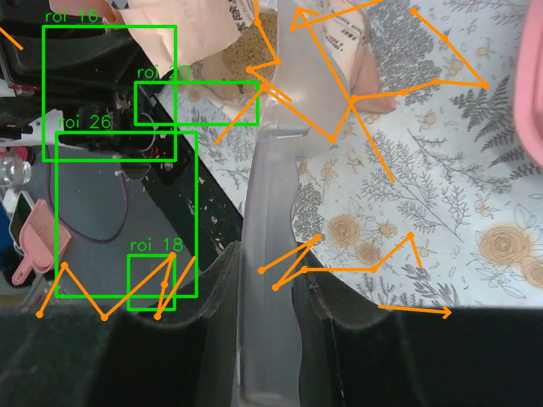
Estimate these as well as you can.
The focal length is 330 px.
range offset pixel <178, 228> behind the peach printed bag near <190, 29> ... 34.4 cm
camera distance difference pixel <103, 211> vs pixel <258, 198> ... 52.6 cm
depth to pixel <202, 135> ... 52.7 cm
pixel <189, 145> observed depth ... 54.6 cm
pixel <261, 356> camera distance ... 11.6 cm
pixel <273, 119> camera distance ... 16.3 cm
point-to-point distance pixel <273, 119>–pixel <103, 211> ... 61.4 cm
